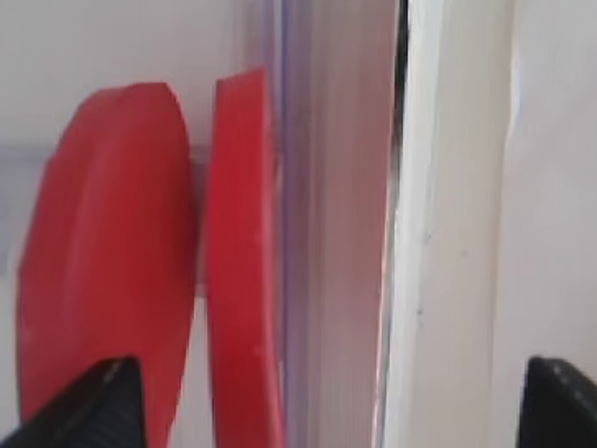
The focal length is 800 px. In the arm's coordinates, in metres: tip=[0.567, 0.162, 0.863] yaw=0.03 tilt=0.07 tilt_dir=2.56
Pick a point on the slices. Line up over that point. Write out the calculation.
Slices: pixel (111, 274)
Going straight down, the gripper lands at: (345, 211)
Gap right in the picture: about -0.036 m
Gap up in the picture: about 0.013 m, ignoring height (the point only appears below the landing spot because of the viewpoint)
Picture right, in the arm's axes = (cos(yaw), sin(yaw)) = (cos(0.03), sin(0.03)) = (1.000, 0.030)
Picture up, in the arm's axes = (-sin(yaw), cos(yaw)) = (-0.030, 1.000)
Move = gap right * picture right + gap up * picture up = -0.036 * (1.000, 0.030) + 0.013 * (-0.030, 1.000) = (-0.036, 0.012) m
New position = tip + move = (0.567, 0.162) + (-0.036, 0.012) = (0.531, 0.174) m
Length of the move = sqrt((-0.036)^2 + 0.012^2) = 0.038 m
Lined up before the move (within 0.02 m)? 0.038 >= 0.02, so no
